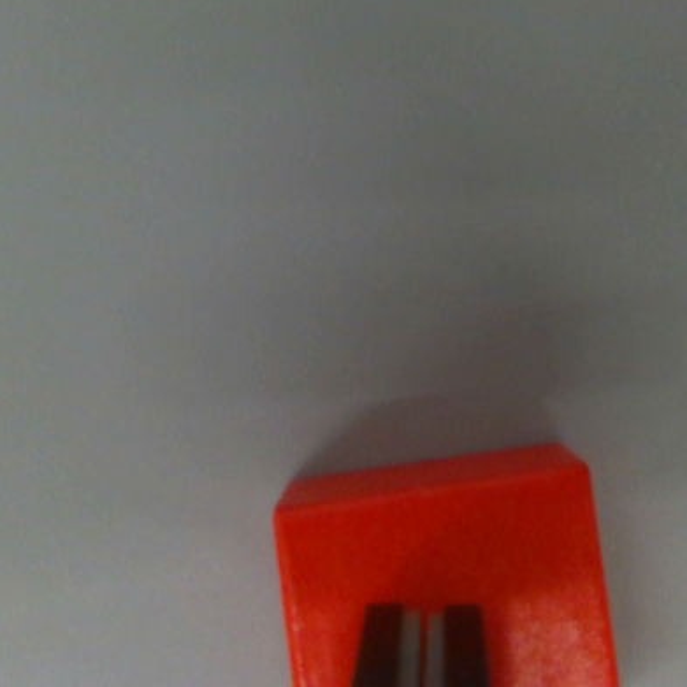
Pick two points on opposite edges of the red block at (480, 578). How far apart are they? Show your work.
Real size ≈ 4.4 cm
Edge pixels: (285, 606), (600, 562)
Size in pixels = √((600 - 285)² + (606 - 562)²) = 318 px
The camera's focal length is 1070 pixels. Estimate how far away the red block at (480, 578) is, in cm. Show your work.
Depth = focal length × real size / size in pixels = 1070 × 4.4 / 318 = 14.8 cm
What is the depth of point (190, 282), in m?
0.166
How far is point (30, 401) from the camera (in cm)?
16.5
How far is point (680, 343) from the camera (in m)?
0.171
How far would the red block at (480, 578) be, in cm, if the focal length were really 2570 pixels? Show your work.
Depth = focal length × real size / size in pixels = 2570 × 4.4 / 318 = 35.6 cm
